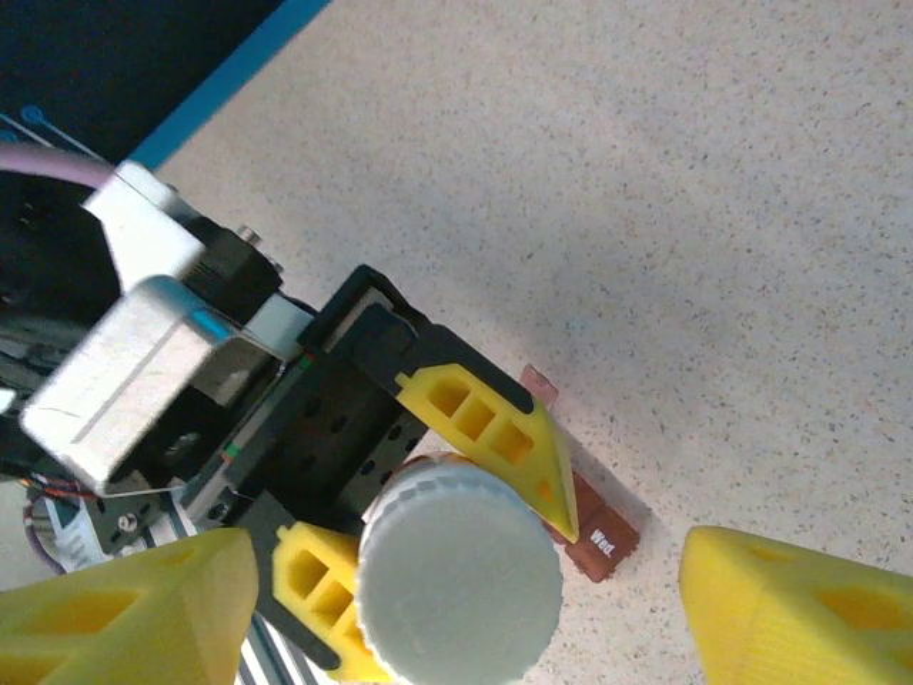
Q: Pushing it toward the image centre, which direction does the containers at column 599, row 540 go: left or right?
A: Left.
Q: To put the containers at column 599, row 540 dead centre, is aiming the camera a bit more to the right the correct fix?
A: Yes.
